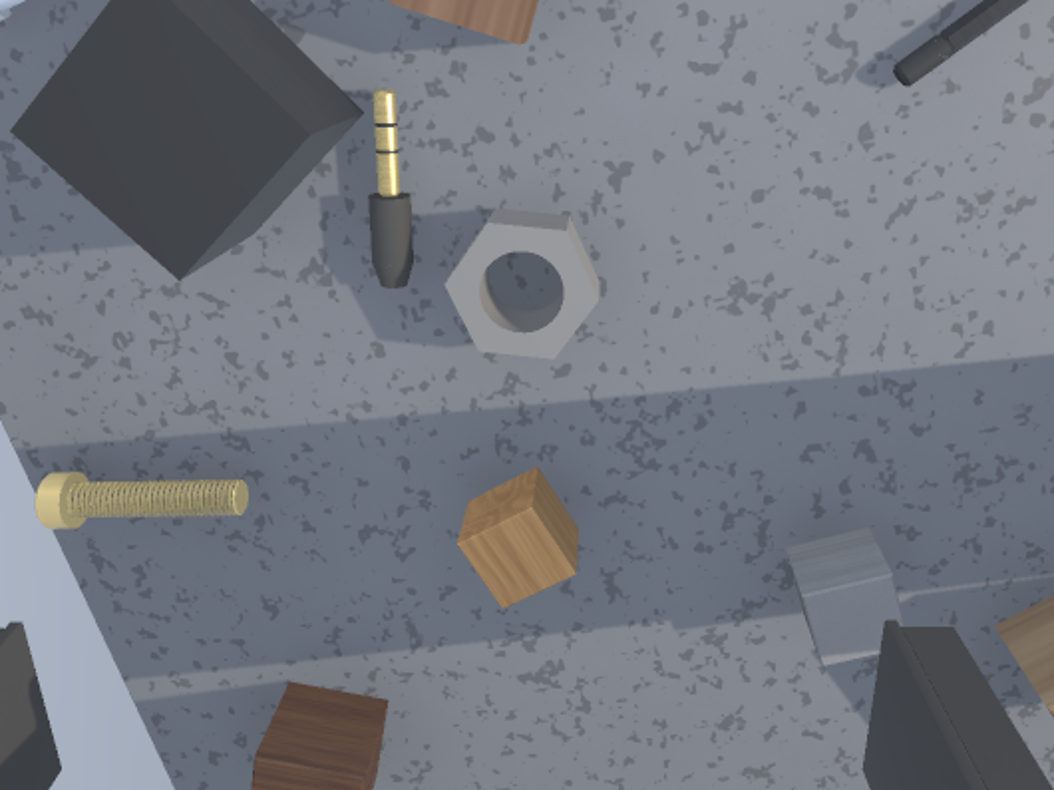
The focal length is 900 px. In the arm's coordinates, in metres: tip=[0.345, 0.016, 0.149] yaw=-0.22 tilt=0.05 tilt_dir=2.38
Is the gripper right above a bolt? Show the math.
Bolt: at (132, 498)
Going straight down, the gripper lands at: (548, 263)
Error right in the image ≈ -0.136 m
Error up in the image ≈ -0.075 m
Image right, in the arm's axes = (cos(yaw), sin(yaw)) = (cos(-0.22), sin(-0.22)) = (0.976, -0.218)
Image up, in the arm's axes = (-sin(yaw), cos(yaw)) = (0.218, 0.976)
Move = error right * image right + error up * image up = -0.136 * (0.976, -0.218) + (-0.075) * (0.218, 0.976) = (-0.149, -0.044) m
Goal = tip + move = (0.345, 0.016) + (-0.149, -0.044) = (0.196, -0.028) m
Distance to move = sqrt((-0.149)^2 + (-0.044)^2) = 0.155 m
Lined up (within 0.02 m)? 0.155 >= 0.02, so no
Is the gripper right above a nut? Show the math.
Nut: at (514, 323)
Going straight down, the gripper lands at: (548, 263)
Error right in the image ≈ -0.009 m
Error up in the image ≈ -0.014 m
Image right, in the arm's axes = (cos(yaw), sin(yaw)) = (cos(-0.22), sin(-0.22)) = (0.976, -0.218)
Image up, in the arm's axes = (-sin(yaw), cos(yaw)) = (0.218, 0.976)
Move = error right * image right + error up * image up = -0.009 * (0.976, -0.218) + (-0.014) * (0.218, 0.976) = (-0.012, -0.012) m
Goal = tip + move = (0.345, 0.016) + (-0.012, -0.012) = (0.333, 0.004) m
Distance to move = sqrt((-0.012)^2 + (-0.012)^2) = 0.017 m
Lined up (within 0.02 m)? 0.017 < 0.02, so yes
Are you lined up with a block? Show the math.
Block: at (520, 538)
Going straight down, the gripper lands at: (548, 263)
Error right in the image ≈ -0.008 m
Error up in the image ≈ -0.079 m
Image right, in the arm's axes = (cos(yaw), sin(yaw)) = (cos(-0.22), sin(-0.22)) = (0.976, -0.218)
Image up, in the arm's axes = (-sin(yaw), cos(yaw)) = (0.218, 0.976)
Move = error right * image right + error up * image up = -0.008 * (0.976, -0.218) + (-0.079) * (0.218, 0.976) = (-0.025, -0.075) m
Goal = tip + move = (0.345, 0.016) + (-0.025, -0.075) = (0.320, -0.059) m
Distance to move = sqrt((-0.025)^2 + (-0.075)^2) = 0.079 m
Lined up (within 0.02 m)? 0.079 >= 0.02, so no
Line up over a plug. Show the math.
Plug: at (390, 201)
Going straight down, the gripper lands at: (548, 263)
Error right in the image ≈ -0.044 m
Error up in the image ≈ 0.022 m
Image right, in the arm's axes = (cos(yaw), sin(yaw)) = (cos(-0.22), sin(-0.22)) = (0.976, -0.218)
Image up, in the arm's axes = (-sin(yaw), cos(yaw)) = (0.218, 0.976)
Move = error right * image right + error up * image up = -0.044 * (0.976, -0.218) + 0.022 * (0.218, 0.976) = (-0.038, 0.031) m
Goal = tip + move = (0.345, 0.016) + (-0.038, 0.031) = (0.307, 0.047) m
Distance to move = sqrt((-0.038)^2 + 0.031^2) = 0.049 m
Lined up before the move (within 0.02 m)? 0.049 >= 0.02, so no
